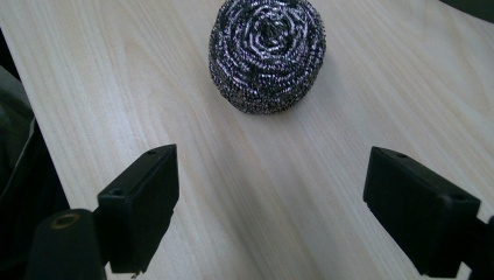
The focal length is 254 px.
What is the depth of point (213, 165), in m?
0.145
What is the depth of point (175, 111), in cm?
15.1
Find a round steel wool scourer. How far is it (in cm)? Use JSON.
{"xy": [267, 53], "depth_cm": 11.6}
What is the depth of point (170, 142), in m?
0.148
